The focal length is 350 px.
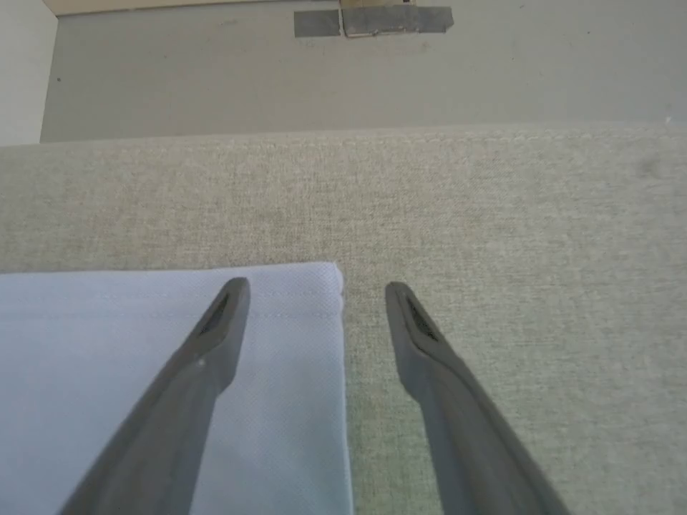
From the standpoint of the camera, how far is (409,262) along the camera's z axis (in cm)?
16.3

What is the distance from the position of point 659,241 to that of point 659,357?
5.6cm

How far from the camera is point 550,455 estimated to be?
13.9 centimetres

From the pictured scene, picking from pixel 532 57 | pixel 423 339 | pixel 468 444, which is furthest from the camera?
pixel 532 57

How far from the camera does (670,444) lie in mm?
144

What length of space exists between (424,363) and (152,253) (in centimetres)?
13.2

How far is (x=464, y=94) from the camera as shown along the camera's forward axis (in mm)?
613

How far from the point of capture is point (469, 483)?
0.206ft

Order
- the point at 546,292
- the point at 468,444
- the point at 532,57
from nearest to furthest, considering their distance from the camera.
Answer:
1. the point at 468,444
2. the point at 546,292
3. the point at 532,57

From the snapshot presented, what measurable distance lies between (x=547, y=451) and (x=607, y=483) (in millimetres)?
24

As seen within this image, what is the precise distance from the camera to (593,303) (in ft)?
0.53

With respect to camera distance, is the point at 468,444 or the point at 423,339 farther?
the point at 423,339

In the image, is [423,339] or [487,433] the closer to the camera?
[487,433]

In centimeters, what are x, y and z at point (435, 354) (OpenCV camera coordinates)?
(2.2, 2.3, 8.7)

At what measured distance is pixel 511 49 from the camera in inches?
25.40

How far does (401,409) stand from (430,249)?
0.07 meters

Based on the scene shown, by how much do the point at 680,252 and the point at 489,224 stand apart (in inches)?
3.51

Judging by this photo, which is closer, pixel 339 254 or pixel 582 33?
pixel 339 254

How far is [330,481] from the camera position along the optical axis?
0.12 meters

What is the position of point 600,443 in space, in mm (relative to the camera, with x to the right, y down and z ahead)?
(97, 71, 142)

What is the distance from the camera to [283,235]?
0.16 meters

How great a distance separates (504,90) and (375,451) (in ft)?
2.15

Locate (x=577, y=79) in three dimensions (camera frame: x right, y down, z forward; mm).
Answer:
(400, -306, 638)
